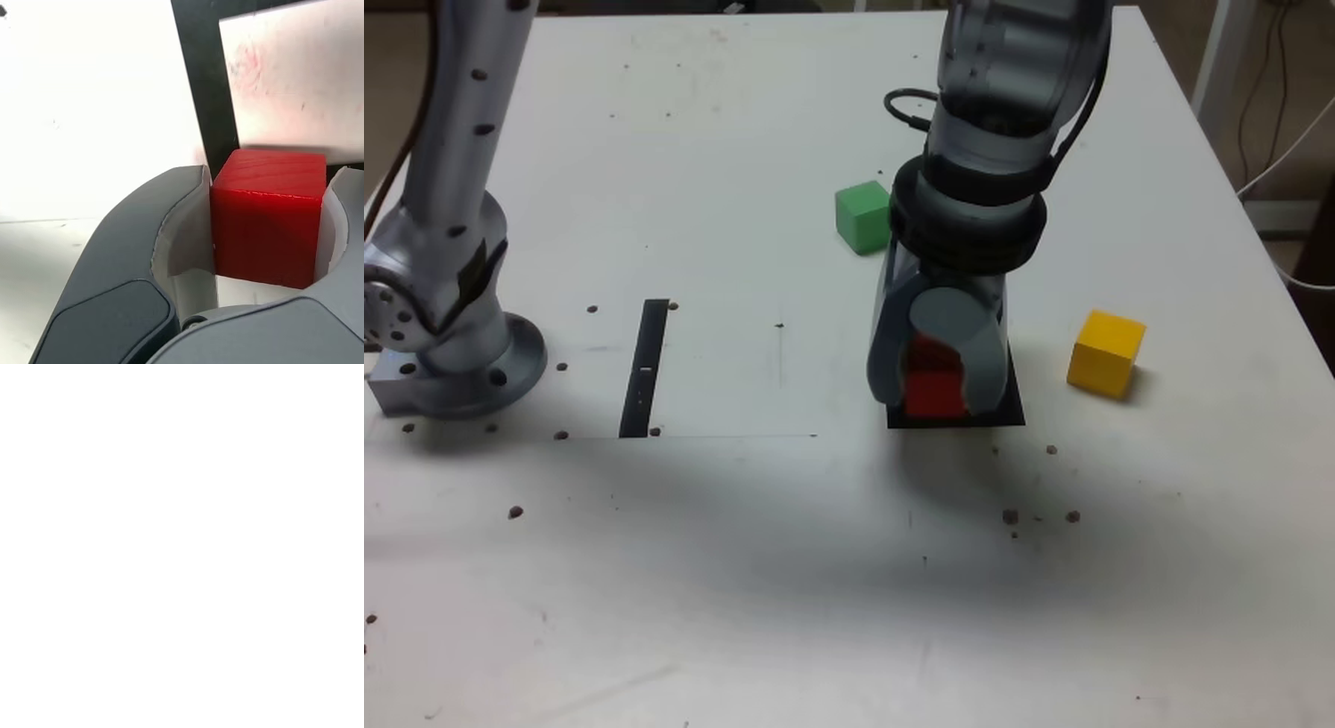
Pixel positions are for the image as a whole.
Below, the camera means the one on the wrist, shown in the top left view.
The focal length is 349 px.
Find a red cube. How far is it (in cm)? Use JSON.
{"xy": [267, 217], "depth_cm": 12.0}
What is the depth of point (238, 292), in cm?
22.1
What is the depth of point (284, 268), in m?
0.127
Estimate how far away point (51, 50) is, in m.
0.162
